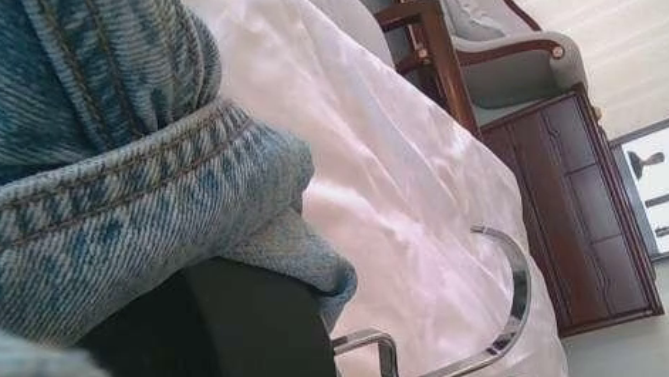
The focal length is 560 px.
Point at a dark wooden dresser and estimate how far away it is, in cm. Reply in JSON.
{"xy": [588, 252], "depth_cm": 266.2}
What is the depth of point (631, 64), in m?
3.042
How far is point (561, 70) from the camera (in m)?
2.609
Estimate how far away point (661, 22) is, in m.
2.979
